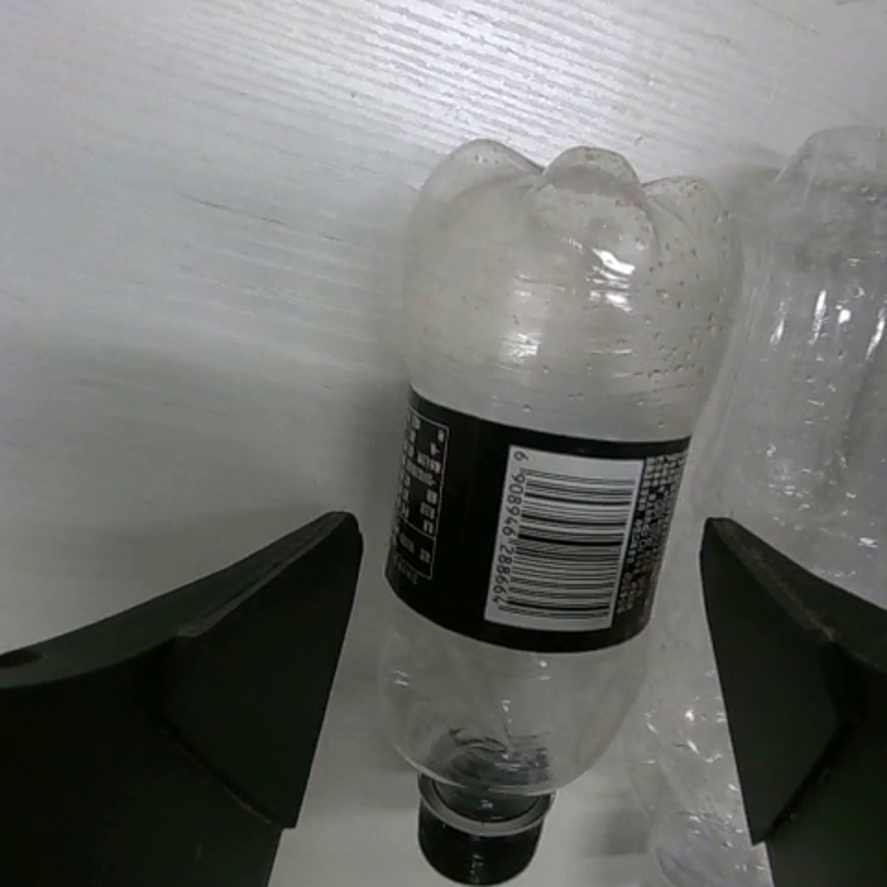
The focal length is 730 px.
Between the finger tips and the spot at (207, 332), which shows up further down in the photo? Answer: the finger tips
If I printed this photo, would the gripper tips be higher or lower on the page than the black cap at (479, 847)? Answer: higher
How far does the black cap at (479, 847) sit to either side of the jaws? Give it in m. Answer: 0.01 meters left
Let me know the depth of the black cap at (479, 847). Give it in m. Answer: 0.16 meters
